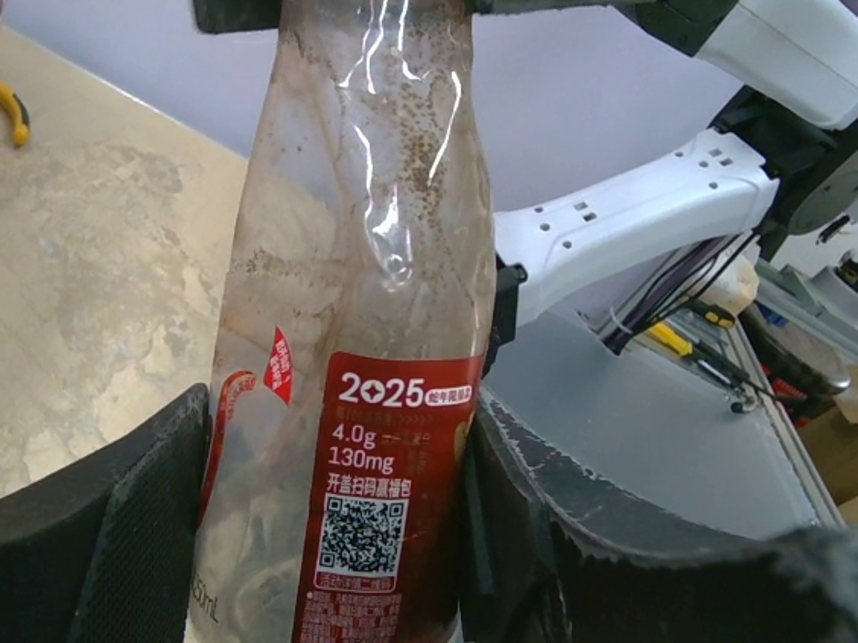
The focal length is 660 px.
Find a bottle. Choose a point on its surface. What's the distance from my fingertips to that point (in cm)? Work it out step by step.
Where the fingertips would meet: pixel (339, 391), depth ≈ 14.8 cm
Bottle: pixel (358, 300), depth ≈ 10.4 cm
Ahead = object depth - fingertip depth = 10.4 - 14.8 = -4.4 cm
Right of the fingertips ≈ 0.5 cm
Down from the fingertips ≈ -2.2 cm
Distance = sqrt(ahead^2 + right^2 + down^2) = sqrt((-4.4)^2 + 0.5^2 + (-2.2)^2) = 4.9 cm
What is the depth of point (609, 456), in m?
0.584
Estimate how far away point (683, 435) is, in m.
0.678
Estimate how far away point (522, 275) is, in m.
0.397
